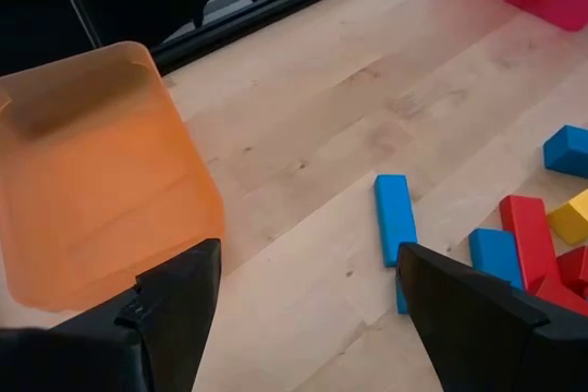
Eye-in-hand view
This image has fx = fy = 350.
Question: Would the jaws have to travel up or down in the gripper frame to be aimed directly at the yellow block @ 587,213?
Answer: Down.

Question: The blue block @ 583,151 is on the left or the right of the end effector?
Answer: Right.

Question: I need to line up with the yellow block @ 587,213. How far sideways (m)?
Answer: 0.228 m to the right.

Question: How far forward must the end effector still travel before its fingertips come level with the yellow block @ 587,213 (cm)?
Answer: 15.4 cm.

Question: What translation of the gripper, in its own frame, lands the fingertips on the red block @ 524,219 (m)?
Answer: 0.187 m to the right, 0.056 m down, 0.164 m forward.

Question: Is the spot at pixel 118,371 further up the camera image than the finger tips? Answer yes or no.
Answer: No.

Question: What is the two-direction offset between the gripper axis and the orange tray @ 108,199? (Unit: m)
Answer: 0.152 m to the left, 0.044 m down.

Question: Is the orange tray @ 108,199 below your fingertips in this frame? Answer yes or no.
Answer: No.

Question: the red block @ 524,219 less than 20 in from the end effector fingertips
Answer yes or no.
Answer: Yes.

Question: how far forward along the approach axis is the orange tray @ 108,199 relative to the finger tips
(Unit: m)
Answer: 0.175 m.

